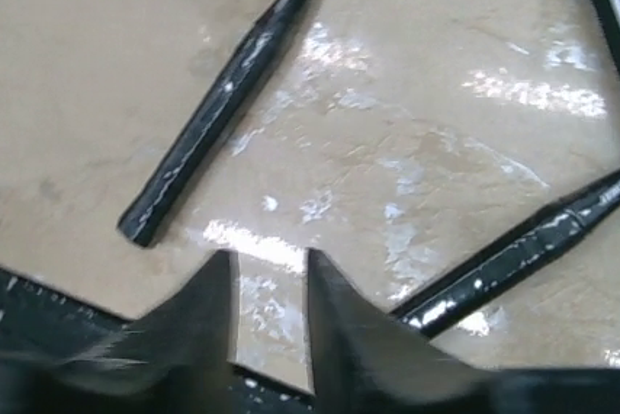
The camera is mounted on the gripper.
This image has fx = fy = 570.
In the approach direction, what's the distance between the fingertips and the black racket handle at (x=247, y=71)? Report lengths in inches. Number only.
7.7

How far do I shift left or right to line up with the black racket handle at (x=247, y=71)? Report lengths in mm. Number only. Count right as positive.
-14

